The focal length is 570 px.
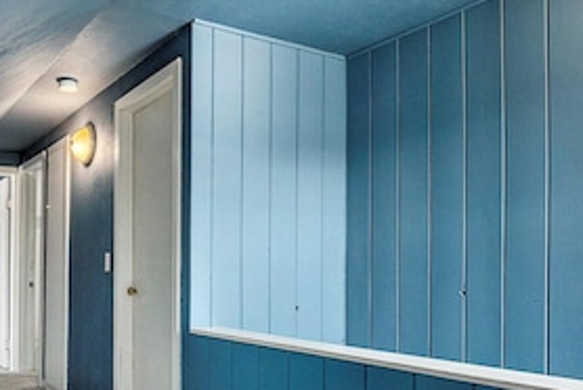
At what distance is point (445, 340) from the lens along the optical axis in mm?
2717

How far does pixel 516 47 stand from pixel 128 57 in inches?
74.7

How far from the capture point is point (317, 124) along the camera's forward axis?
10.6ft

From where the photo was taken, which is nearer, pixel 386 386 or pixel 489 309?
pixel 386 386

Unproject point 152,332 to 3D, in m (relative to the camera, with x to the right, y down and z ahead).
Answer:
(-0.81, 0.79, 3.09)

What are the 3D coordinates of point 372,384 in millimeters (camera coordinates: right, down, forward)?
(239, 598, 1789)

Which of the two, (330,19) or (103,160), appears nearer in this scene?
(330,19)

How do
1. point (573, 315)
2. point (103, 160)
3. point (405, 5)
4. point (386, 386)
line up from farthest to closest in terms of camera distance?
point (103, 160), point (405, 5), point (573, 315), point (386, 386)

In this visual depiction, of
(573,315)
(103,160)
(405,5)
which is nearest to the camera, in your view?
(573,315)

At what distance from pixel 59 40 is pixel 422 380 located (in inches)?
82.7

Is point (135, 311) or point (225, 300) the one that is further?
point (135, 311)

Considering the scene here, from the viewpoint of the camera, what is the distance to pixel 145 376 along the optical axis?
10.3ft

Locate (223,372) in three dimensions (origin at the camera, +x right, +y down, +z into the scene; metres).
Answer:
(-0.30, 0.78, 2.39)

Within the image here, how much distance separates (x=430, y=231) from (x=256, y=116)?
1.02m

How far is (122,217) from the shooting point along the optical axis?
11.0 ft

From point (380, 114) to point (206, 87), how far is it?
934mm

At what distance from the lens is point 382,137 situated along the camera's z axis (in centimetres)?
314

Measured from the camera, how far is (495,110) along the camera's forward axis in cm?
270

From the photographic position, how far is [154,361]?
3.06m

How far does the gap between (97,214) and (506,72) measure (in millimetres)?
2470

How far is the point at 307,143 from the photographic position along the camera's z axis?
3.16 m

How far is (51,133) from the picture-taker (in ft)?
14.8

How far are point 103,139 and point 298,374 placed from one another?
2.28 m
